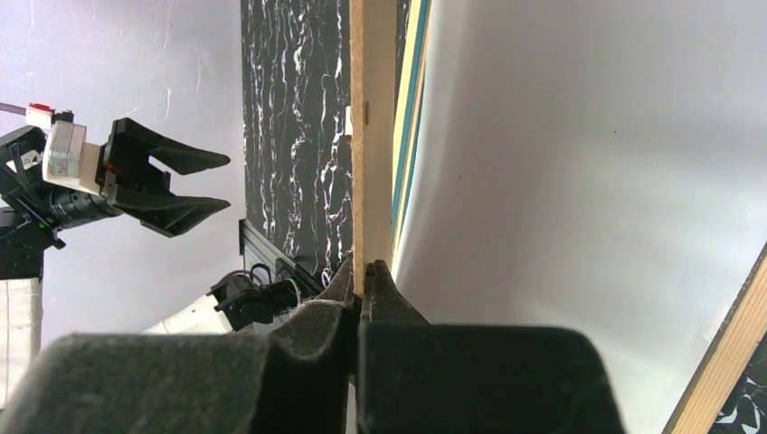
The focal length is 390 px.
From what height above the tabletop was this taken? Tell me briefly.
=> The camera is at 30.5 cm.
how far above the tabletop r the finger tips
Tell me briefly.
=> The drop is 22.3 cm.
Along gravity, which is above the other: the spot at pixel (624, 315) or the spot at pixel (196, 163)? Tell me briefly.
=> The spot at pixel (196, 163) is higher.
